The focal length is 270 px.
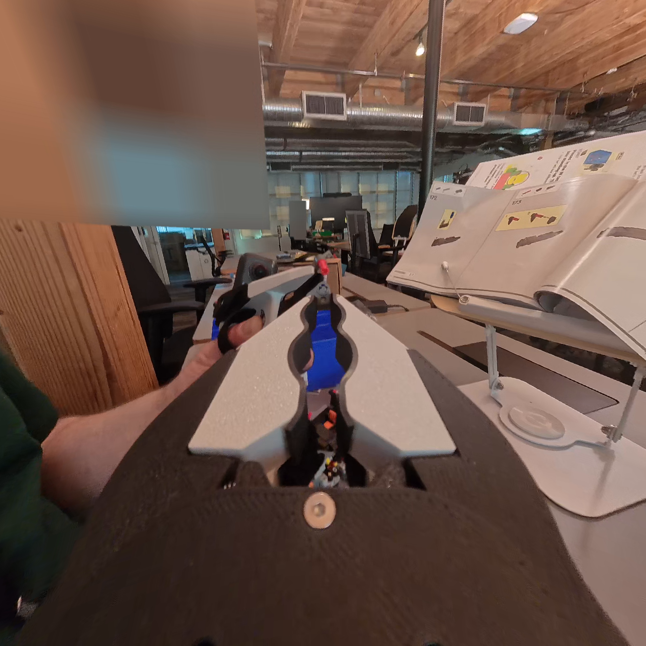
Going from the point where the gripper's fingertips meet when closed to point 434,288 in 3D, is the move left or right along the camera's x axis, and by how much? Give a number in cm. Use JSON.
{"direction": "right", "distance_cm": 17.4}

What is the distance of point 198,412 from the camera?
7.2 centimetres

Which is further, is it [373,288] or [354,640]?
[373,288]

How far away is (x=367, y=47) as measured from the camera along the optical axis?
371.3 cm

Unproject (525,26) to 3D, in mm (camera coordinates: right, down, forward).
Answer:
(2306, -3389, 3093)

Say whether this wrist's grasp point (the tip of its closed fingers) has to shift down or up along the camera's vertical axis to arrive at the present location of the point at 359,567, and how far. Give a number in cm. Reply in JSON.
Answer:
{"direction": "down", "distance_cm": 5.3}

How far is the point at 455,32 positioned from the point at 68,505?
19.053 feet

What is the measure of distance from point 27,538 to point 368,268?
2946 mm

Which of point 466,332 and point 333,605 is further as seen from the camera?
point 466,332

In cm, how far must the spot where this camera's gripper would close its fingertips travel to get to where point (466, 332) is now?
66.2

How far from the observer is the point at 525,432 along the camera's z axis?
1.187ft

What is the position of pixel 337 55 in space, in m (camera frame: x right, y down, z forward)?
(0.212, -3.963, 4.013)

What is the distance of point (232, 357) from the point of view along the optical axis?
0.090 meters

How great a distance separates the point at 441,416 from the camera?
7.2 cm

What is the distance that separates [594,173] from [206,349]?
0.523m

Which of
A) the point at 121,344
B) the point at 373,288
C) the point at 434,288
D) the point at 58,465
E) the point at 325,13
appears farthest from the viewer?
the point at 325,13

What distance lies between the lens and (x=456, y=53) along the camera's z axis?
3.809m

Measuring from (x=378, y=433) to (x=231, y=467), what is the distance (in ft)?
0.115

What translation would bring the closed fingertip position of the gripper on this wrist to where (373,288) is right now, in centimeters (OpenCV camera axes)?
(22.5, -14.1, 106.3)

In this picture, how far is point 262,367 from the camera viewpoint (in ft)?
0.283

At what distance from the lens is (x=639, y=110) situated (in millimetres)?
4893

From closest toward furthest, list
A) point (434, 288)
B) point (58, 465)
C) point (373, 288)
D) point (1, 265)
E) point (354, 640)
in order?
point (354, 640)
point (58, 465)
point (434, 288)
point (1, 265)
point (373, 288)

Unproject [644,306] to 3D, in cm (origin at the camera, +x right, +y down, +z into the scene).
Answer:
(27.1, -1.4, 22.8)

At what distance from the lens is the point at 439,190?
0.473m

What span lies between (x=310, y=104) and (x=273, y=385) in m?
5.170

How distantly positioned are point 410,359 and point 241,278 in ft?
0.839
